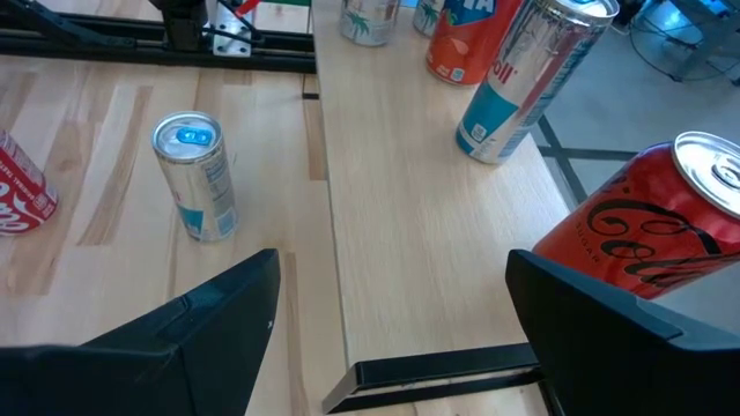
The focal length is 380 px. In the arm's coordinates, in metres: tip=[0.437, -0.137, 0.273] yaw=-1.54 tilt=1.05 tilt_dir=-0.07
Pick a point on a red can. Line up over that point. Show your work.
Red can: pixel (649, 236)
Where the gripper would land: (355, 363)
Error right in the picture ~ 0.129 m
Error up in the picture ~ 0.046 m
Picture right, in the arm's axes = (cos(yaw), sin(yaw)) = (cos(-1.54), sin(-1.54)) = (0.031, -1.000)
Picture up, in the arm's axes = (-sin(yaw), cos(yaw)) = (1.000, 0.031)
Move = error right * picture right + error up * picture up = 0.129 * (0.031, -1.000) + 0.046 * (1.000, 0.031) = (0.050, -0.128) m
New position = tip + move = (0.437, -0.137) + (0.050, -0.128) = (0.487, -0.265) m
Length of the move = sqrt(0.050**2 + (-0.128)**2) = 0.137 m
Lined up before moving (within 0.02 m)? 0.137 >= 0.02, so no
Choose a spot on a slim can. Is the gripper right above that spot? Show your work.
Slim can: pixel (189, 145)
Where the gripper would land: (355, 363)
Error right in the picture ~ -0.130 m
Error up in the picture ~ 0.164 m
Picture right, in the arm's axes = (cos(yaw), sin(yaw)) = (cos(-1.54), sin(-1.54)) = (0.031, -1.000)
Picture up, in the arm's axes = (-sin(yaw), cos(yaw)) = (1.000, 0.031)
Move = error right * picture right + error up * picture up = -0.130 * (0.031, -1.000) + 0.164 * (1.000, 0.031) = (0.160, 0.135) m
New position = tip + move = (0.437, -0.137) + (0.160, 0.135) = (0.597, -0.002) m
Length of the move = sqrt(0.160**2 + 0.135**2) = 0.209 m
Lined up (within 0.02 m)? 0.209 >= 0.02, so no
